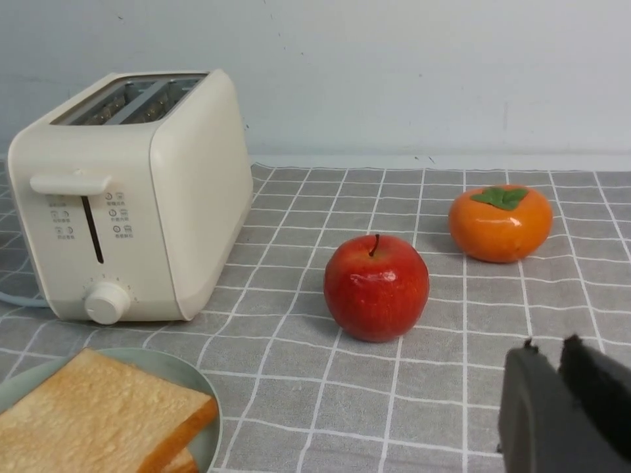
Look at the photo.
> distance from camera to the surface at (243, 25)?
29.0 in
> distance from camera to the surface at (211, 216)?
19.4 in
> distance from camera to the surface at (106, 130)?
16.8 in
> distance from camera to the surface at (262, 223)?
25.6 in
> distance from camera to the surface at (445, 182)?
27.8 in
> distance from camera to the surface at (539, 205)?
20.7 in
